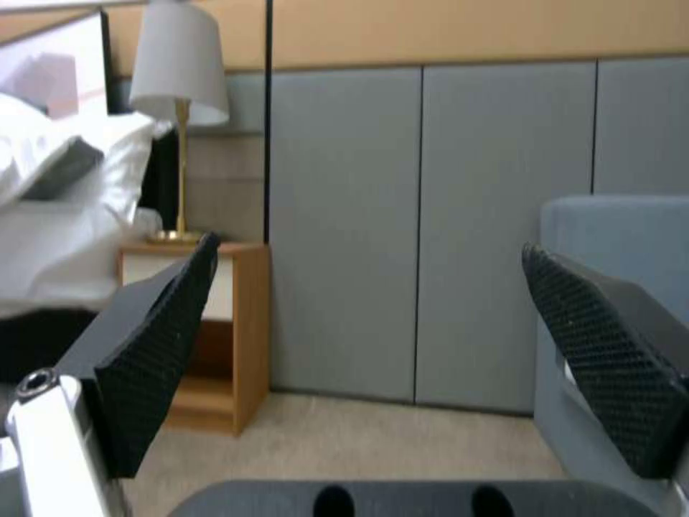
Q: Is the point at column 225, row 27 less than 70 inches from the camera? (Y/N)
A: Y
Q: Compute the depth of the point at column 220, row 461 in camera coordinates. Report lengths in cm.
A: 93.8 centimeters
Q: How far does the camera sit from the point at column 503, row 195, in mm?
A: 1174 millimeters
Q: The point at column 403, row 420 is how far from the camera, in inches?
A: 46.4 inches
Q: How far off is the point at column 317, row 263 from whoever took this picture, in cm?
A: 130.6 centimeters
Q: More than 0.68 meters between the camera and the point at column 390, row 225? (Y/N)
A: Y
